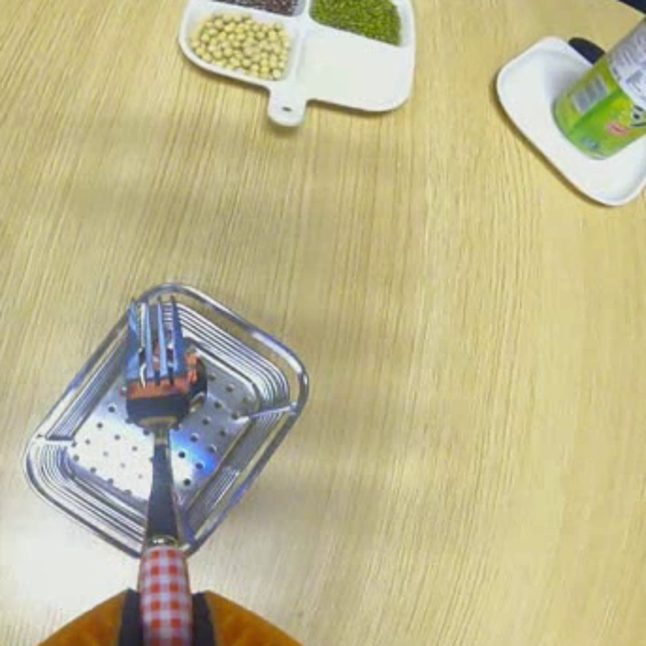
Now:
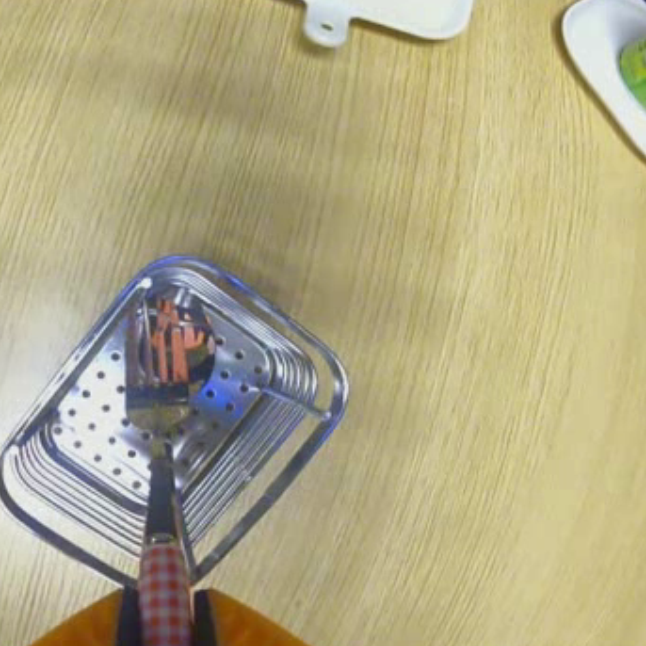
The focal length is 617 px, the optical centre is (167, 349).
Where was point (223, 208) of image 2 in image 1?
[209, 268]
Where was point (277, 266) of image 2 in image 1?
[258, 315]
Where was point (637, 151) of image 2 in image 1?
[576, 190]
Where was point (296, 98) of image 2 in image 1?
[266, 173]
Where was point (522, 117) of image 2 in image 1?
[466, 172]
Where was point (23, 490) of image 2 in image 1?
[46, 513]
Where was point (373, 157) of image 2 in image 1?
[335, 217]
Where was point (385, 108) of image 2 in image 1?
[342, 175]
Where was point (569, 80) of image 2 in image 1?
[507, 134]
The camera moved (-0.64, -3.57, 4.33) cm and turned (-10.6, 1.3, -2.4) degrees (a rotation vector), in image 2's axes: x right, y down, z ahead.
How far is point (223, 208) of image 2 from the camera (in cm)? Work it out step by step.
In image 1: (209, 268)
Lens distortion: too large to triangulate
Estimated depth ≈ 26.5 cm
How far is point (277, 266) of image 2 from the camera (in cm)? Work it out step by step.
In image 1: (258, 315)
Lens distortion: too large to triangulate
Estimated depth ≈ 26.6 cm
